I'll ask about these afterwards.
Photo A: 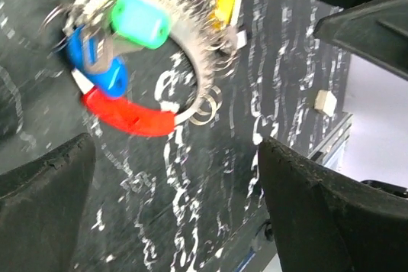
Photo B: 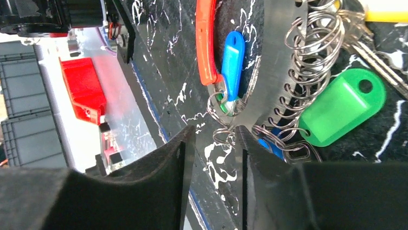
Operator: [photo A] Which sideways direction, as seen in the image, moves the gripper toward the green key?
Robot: Left
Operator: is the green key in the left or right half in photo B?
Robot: Right
